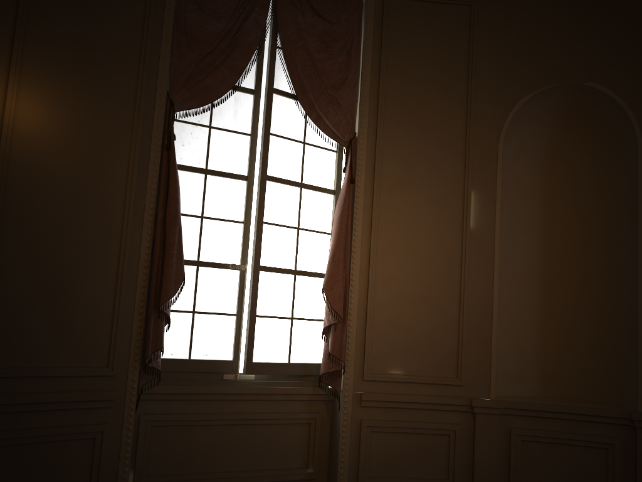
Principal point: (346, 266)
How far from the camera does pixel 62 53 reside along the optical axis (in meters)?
3.03

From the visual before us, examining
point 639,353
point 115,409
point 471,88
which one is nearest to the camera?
point 115,409

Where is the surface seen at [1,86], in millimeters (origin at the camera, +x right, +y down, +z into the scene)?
(-1739, -905, 2802)

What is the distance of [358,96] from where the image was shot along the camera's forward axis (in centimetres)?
407

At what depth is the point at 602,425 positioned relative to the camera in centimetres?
366

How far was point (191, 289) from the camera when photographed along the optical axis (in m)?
3.64

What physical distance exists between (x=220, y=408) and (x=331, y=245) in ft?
4.28

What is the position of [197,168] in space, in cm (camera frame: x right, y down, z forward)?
(-99, -65, 370)

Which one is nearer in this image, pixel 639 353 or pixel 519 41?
pixel 639 353

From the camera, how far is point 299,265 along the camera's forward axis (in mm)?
3904

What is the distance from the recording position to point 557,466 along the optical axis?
3.70m

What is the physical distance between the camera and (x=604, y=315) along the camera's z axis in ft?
13.3

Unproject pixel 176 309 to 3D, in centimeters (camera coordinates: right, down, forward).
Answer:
(-110, 27, 359)

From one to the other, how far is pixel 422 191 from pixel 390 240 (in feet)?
1.39

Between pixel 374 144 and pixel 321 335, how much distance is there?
1.41 metres

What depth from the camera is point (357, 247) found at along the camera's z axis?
3.85 meters

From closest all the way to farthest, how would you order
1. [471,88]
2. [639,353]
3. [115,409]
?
[115,409] → [639,353] → [471,88]

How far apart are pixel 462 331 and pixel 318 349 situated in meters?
1.02

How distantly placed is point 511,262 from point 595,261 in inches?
23.9

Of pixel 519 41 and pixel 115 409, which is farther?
pixel 519 41

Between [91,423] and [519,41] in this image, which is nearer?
[91,423]

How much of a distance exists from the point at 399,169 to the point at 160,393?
2192 mm

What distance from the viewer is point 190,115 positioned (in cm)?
349
